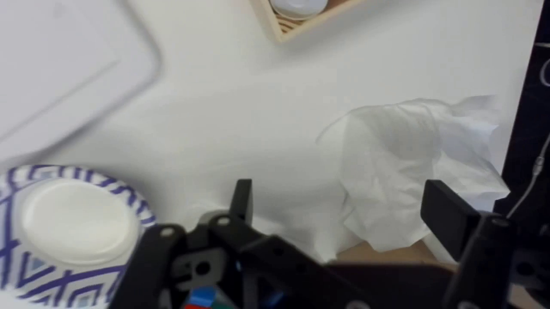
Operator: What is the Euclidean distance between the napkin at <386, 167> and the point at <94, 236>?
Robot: About 287 millimetres.
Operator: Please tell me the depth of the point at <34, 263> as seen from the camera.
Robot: About 293 millimetres.
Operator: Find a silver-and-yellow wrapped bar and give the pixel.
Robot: The camera can't see the silver-and-yellow wrapped bar from here.
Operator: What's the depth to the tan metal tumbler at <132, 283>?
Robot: I don't see any tan metal tumbler in this image.
